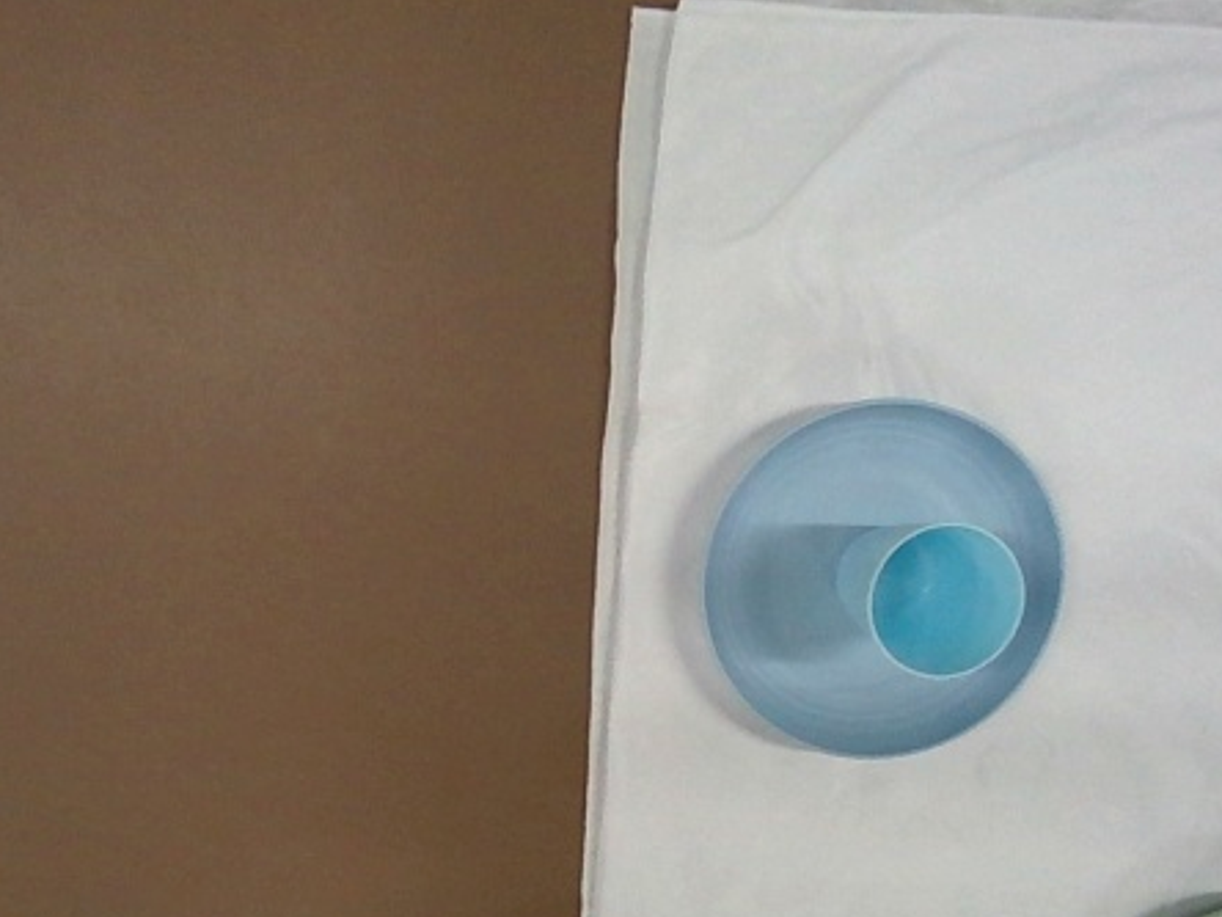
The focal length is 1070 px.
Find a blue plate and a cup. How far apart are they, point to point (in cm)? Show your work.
Blue plate: at (876, 464), depth ≈ 58.6 cm
Cup: at (937, 590), depth ≈ 56.8 cm
Offset in the image plane ≈ 7.5 cm
Depth offset = 58.6 - 56.8 = 1.8 cm
Distance = sqrt(offset in the image plane^2 + depth offset^2) = sqrt(7.5^2 + 1.8^2) = 7.7 cm
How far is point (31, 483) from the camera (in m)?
0.601
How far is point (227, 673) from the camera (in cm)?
61.8
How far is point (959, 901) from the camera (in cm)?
63.4
